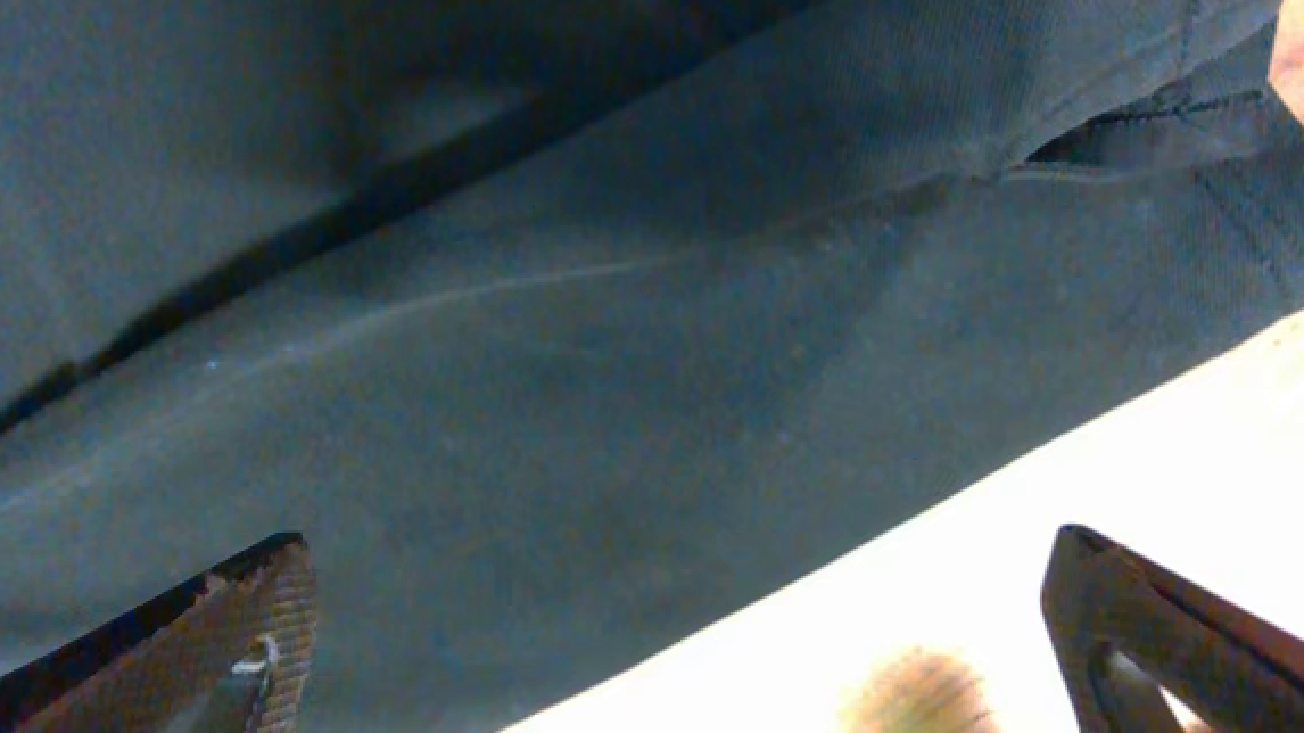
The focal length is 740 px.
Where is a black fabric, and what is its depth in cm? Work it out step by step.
Pixel: (586, 401)
Endpoints: (562, 139), (790, 580)
Apparent size = √((790 - 562)² + (580 - 139)²) = 496 px
Physical size ≈ 11.6 cm
Distance = focal length · physical size / apparent size = 740 · 11.6 / 496 = 17.3 cm
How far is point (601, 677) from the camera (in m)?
0.19
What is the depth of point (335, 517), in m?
0.18
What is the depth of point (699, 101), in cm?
14.4
